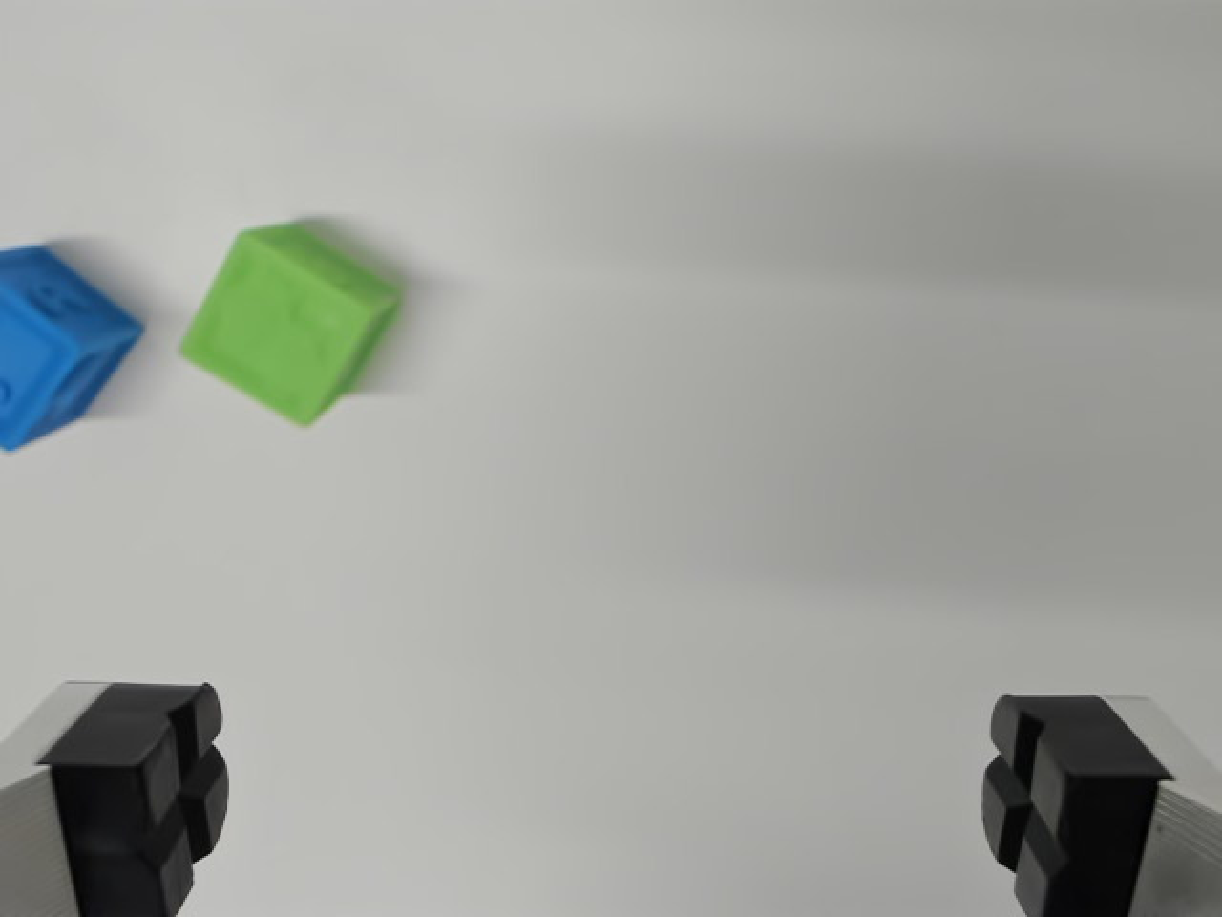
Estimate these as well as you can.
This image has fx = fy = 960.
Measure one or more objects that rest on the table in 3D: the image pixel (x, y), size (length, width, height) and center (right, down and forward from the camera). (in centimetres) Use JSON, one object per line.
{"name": "green cube block", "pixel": [287, 319], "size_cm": [5.9, 5.9, 5.3], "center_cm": [-12.2, -5.5, 39.2]}

